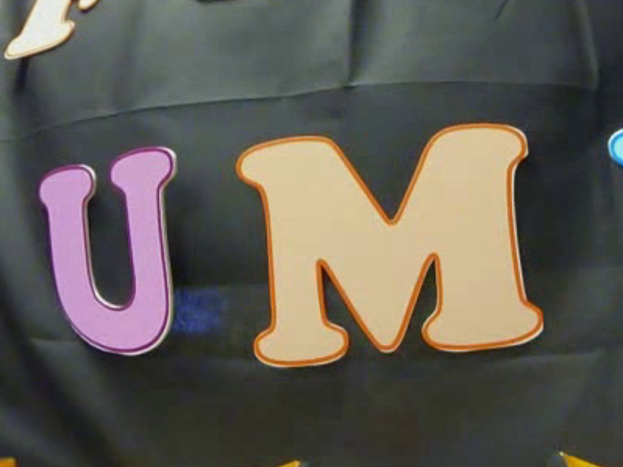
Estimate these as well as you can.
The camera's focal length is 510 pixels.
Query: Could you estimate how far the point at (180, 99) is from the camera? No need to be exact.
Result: 66 cm
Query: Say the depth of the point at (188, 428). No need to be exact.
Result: 64 cm
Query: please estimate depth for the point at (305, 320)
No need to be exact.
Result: 58 cm
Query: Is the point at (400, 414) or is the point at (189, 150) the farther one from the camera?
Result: The point at (189, 150)
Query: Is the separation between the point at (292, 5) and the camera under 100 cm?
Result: Yep
